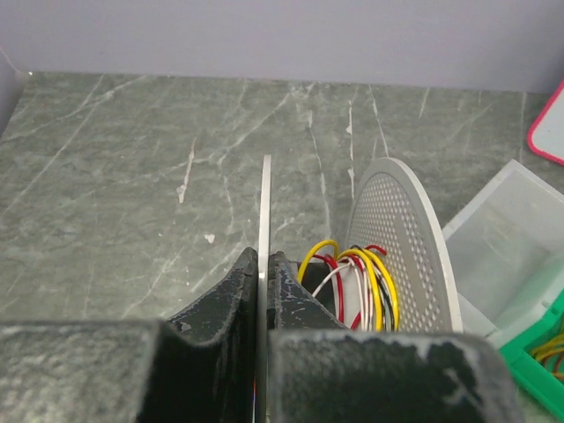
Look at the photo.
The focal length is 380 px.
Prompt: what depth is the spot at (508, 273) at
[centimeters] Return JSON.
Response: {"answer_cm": 45.6}

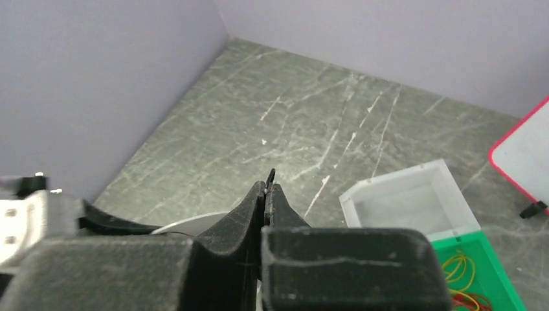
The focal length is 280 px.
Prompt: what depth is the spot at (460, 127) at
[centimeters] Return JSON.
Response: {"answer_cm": 55.4}

